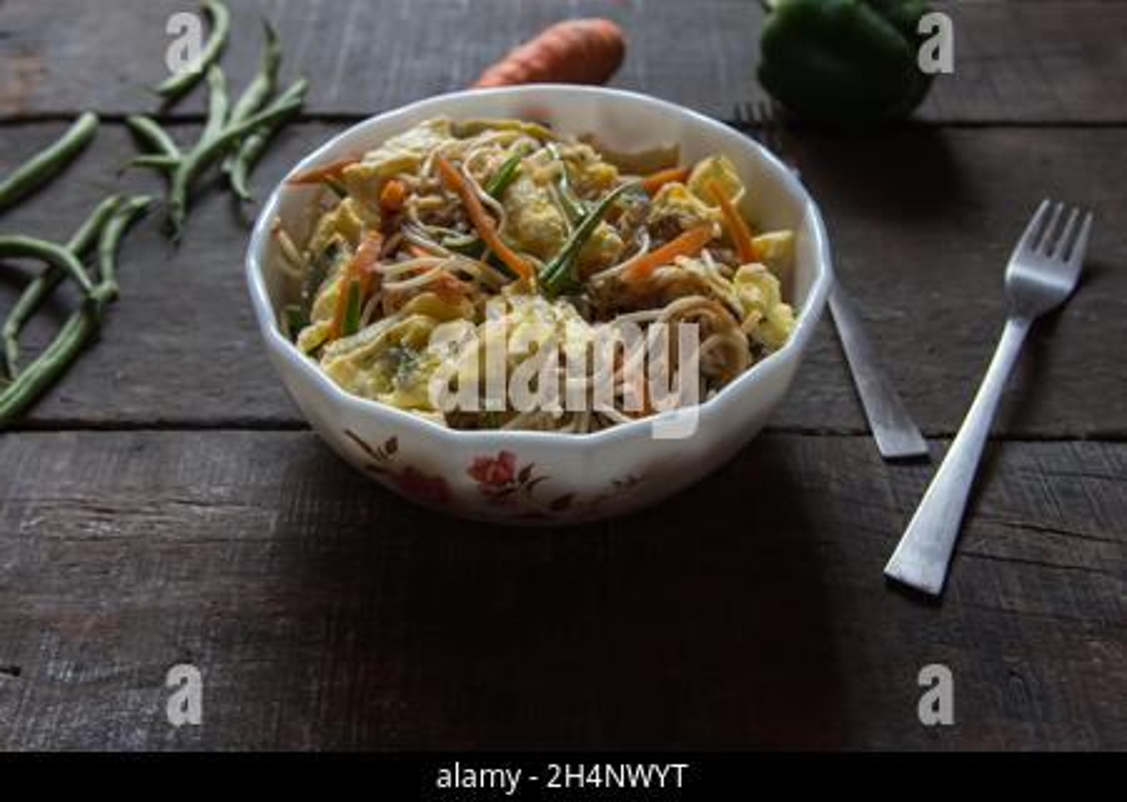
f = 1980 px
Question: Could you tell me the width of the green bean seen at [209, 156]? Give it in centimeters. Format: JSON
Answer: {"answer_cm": 0.9}

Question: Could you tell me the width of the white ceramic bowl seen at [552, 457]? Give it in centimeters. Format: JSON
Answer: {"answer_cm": 17.2}

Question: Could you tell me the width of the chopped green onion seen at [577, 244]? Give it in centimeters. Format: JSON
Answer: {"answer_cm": 0.6}

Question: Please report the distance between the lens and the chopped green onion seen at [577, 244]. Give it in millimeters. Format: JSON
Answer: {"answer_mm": 664}

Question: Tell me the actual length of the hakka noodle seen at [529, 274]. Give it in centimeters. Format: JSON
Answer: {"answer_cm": 16.8}

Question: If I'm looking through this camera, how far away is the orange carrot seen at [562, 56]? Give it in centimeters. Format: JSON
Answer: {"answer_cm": 84.6}

